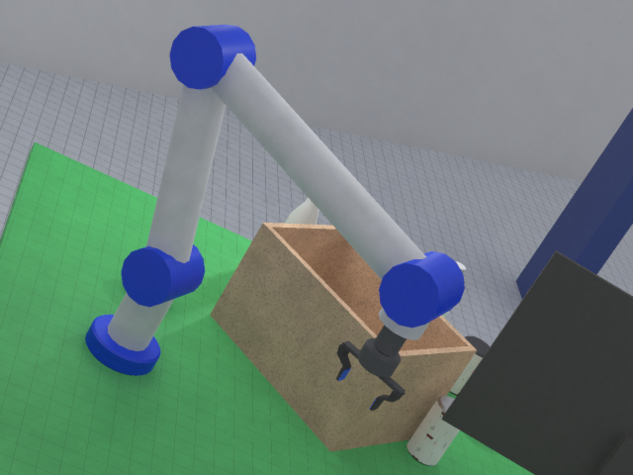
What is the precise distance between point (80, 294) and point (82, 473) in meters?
0.498

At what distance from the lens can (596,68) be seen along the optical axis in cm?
689.1

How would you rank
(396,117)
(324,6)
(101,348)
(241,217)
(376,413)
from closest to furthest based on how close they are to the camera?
(101,348) → (376,413) → (241,217) → (324,6) → (396,117)

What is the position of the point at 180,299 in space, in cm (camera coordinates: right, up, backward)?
(-25.8, -11.7, -271.3)

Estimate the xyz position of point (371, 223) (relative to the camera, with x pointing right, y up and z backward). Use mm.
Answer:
(83, 22, -2162)

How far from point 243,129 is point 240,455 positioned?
3.371 m

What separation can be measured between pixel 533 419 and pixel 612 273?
13.185 feet

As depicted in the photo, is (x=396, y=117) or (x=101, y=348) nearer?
(x=101, y=348)

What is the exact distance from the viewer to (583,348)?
246.6 cm

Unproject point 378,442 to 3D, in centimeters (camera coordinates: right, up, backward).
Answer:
(11.3, -37.7, -262.4)

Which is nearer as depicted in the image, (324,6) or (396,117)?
(324,6)

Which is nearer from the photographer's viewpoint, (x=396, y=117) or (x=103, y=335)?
(x=103, y=335)

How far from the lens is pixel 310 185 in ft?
7.188

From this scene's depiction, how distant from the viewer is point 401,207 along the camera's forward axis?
5.792 meters

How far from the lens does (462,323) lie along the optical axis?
5126 millimetres

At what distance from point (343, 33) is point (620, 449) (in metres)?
3.573

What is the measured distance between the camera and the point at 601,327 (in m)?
2.446

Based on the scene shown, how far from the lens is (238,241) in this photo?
3052 millimetres

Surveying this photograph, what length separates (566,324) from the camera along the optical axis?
245.7 cm

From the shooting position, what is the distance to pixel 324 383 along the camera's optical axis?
8.315 feet

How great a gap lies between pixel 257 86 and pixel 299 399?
0.634m

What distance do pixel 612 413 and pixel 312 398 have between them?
52.9 centimetres

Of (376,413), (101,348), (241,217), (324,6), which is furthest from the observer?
(324,6)
